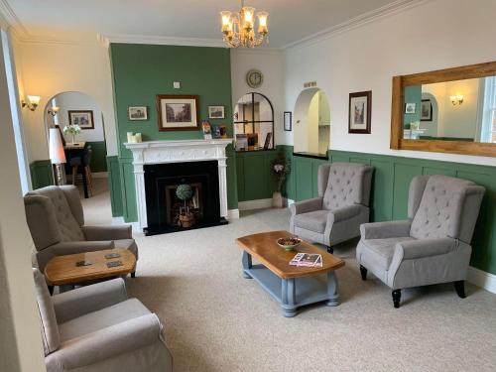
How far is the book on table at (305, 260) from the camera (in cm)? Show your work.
Edge pixels: (289, 261), (322, 263)
Physical size ≈ 30.1 cm
Size in pixels = √((322 − 289)² + (263 − 261)²) = 33 px
Focal length ≈ 370 px
Depth = focal length × physical size ÷ size in pixels = 370 × 30.1 ÷ 33 = 337.5 cm
